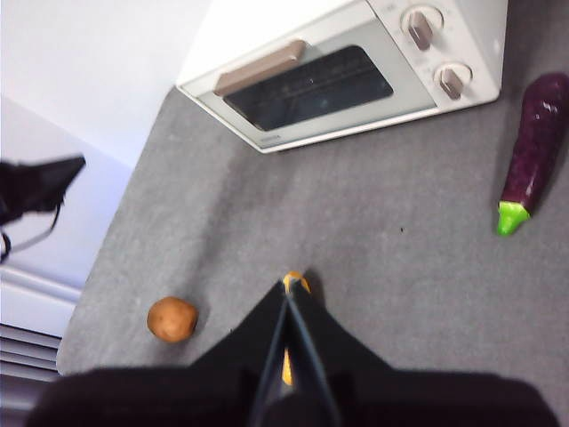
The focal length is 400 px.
> Which way and how far, horizontally and vertically, to line the fingers up with the purple eggplant at (544, 122)? A rough figure will do.
23 cm to the right, 2 cm up
> From this vantage point, how far off is the purple eggplant at (544, 122)? A rough figure will do.
37 cm
